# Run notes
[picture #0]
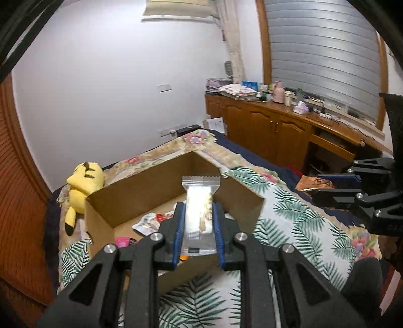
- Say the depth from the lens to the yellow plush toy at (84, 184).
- Approximately 68.1 cm.
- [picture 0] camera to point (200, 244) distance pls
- Roughly 10.4 cm.
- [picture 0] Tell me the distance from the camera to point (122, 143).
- That's 180.6 cm.
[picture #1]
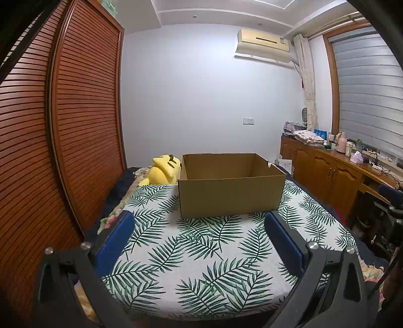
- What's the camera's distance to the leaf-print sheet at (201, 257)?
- It's 29.2 cm away.
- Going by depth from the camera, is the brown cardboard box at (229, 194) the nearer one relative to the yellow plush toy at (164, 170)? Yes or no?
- yes
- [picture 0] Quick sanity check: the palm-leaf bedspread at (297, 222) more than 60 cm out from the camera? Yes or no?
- no
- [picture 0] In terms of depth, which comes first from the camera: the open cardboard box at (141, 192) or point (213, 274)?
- Point (213, 274) is the nearer one.
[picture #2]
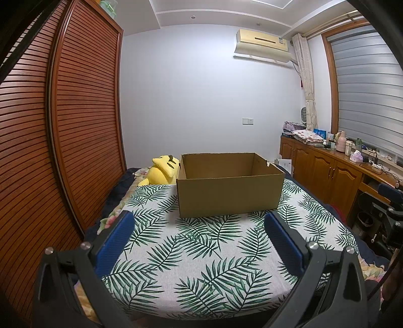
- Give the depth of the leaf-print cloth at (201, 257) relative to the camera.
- The leaf-print cloth at (201, 257) sits about 29.0 cm away.
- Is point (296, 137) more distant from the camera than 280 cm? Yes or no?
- no
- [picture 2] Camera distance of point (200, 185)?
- It's roughly 38.7 cm from the lens.
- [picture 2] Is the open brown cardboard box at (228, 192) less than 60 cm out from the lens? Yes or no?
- yes
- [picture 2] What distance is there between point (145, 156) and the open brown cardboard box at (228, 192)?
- Best guess: 209.1 cm.
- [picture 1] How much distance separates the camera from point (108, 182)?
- That's 96.1 cm.
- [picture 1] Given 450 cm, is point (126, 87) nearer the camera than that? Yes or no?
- yes
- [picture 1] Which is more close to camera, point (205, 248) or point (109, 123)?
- That's point (205, 248).
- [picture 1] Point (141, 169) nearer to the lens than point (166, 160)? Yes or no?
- no
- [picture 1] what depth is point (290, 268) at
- 6.4 cm, roughly.
